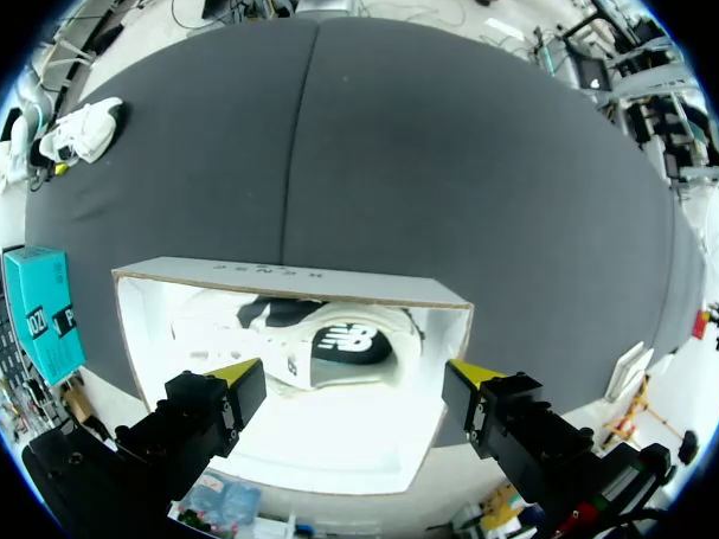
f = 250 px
For the spot at pixel (359, 123) and the spot at pixel (377, 456), whose distance to the camera is larger?
=> the spot at pixel (377, 456)
Of the spot at pixel (522, 364) and the spot at pixel (168, 211), which lies nearer to the camera?
=> the spot at pixel (168, 211)
From this vantage point, how far off is the spot at pixel (194, 193)?
=> approximately 0.263 m
The spot at pixel (488, 128) and the spot at pixel (466, 354): which of them is farther from the lens?
=> the spot at pixel (466, 354)
